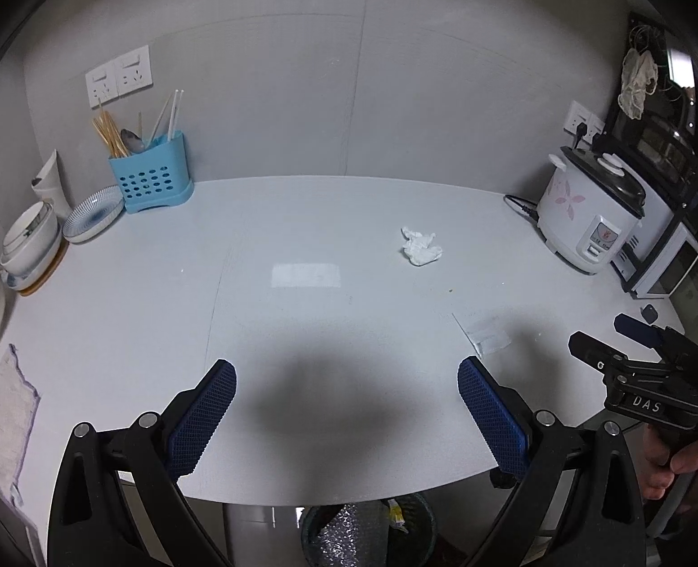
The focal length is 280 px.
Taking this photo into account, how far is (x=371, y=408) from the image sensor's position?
0.260 metres

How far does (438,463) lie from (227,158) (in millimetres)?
600

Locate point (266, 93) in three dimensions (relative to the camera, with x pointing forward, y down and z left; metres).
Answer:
(0.391, -0.337, 0.145)

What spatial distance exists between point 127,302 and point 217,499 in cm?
28.9

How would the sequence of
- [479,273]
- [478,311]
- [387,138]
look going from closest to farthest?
[478,311] < [479,273] < [387,138]

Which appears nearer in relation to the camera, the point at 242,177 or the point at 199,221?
the point at 199,221

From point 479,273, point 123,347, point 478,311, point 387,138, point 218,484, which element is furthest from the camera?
point 387,138

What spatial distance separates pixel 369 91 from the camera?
412 mm

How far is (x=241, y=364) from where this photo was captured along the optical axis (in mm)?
275

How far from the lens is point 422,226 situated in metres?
0.465

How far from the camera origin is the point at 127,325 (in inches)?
10.96

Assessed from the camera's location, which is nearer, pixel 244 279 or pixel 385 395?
pixel 385 395

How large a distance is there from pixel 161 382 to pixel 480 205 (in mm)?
652

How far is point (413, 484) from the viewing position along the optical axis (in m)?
0.211

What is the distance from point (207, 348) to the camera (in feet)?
0.918

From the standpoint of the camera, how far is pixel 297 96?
0.406 m

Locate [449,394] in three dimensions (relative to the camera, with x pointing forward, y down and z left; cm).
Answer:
(27.6, 12.2, -11.3)

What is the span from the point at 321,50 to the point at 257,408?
0.528 m

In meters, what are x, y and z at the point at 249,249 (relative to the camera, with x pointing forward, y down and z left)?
(0.387, -0.051, 0.146)

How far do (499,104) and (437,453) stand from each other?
61.9 cm

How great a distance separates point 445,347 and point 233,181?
495mm

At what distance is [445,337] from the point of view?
0.324 meters
